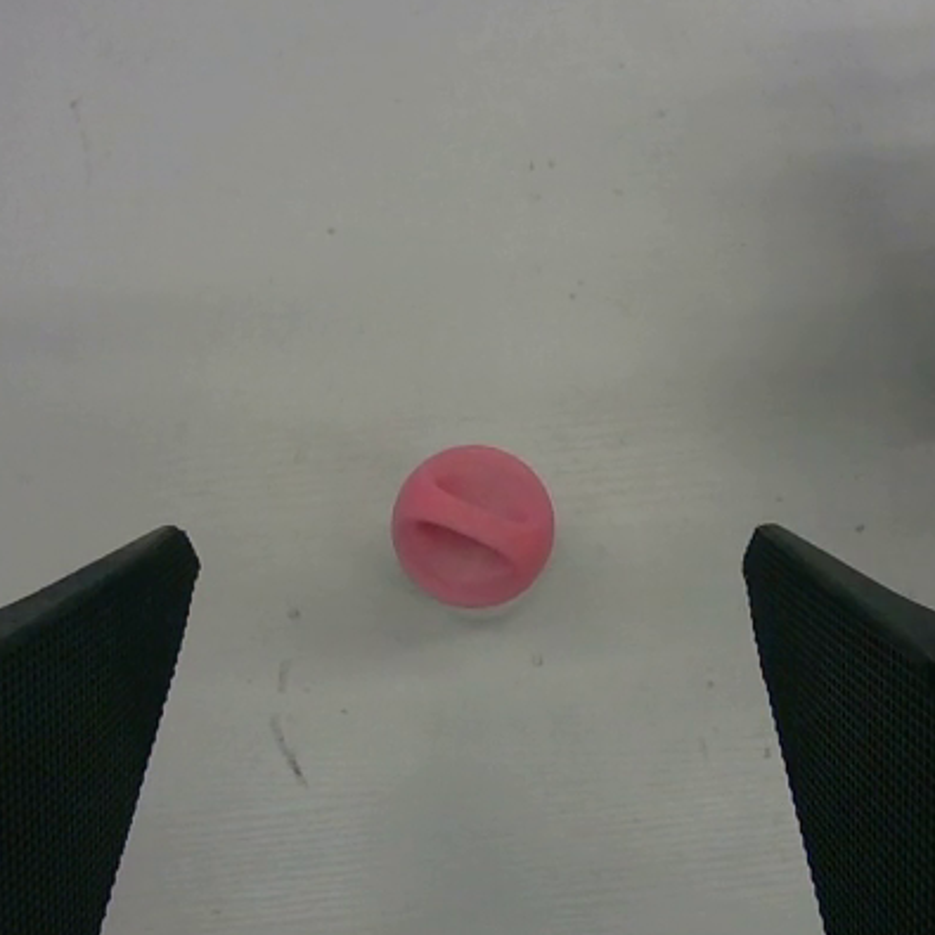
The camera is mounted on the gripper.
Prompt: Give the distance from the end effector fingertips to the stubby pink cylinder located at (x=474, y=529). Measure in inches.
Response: 2.8

